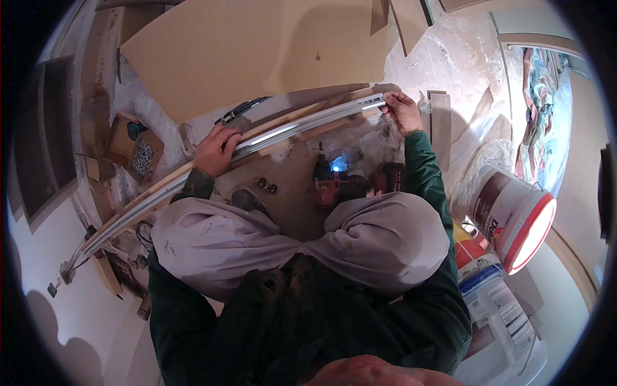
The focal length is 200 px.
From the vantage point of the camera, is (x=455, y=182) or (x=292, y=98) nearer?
(x=292, y=98)

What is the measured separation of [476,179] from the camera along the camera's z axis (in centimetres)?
51.7

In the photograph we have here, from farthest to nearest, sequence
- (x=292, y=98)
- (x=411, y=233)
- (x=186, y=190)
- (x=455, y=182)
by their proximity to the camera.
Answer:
(x=455, y=182) > (x=292, y=98) > (x=186, y=190) > (x=411, y=233)

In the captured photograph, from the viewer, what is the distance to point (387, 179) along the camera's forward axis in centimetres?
49.6

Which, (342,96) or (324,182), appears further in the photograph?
(324,182)

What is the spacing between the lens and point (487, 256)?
0.353m

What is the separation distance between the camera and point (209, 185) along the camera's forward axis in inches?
15.98

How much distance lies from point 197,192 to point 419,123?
52.0 cm

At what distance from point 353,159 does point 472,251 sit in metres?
0.451

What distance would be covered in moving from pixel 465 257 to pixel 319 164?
491 mm

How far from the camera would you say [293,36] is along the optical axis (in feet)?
0.820

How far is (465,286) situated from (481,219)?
0.296 meters

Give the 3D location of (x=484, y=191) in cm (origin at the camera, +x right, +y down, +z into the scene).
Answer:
(58.8, -0.9, 47.9)

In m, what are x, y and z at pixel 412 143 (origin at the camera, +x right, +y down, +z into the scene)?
(0.232, -0.116, 0.401)

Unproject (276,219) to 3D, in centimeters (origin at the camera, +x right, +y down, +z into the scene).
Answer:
(-10.9, 8.1, 62.4)

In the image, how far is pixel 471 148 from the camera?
512mm

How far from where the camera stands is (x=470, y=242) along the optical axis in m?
0.442

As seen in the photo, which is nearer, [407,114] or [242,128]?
[407,114]

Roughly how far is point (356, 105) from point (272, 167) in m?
0.289

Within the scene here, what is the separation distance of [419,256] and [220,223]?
264mm

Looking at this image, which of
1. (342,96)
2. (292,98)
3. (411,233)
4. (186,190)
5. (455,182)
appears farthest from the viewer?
(455,182)

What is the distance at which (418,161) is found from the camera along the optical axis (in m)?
0.386

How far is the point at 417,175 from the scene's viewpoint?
0.381m
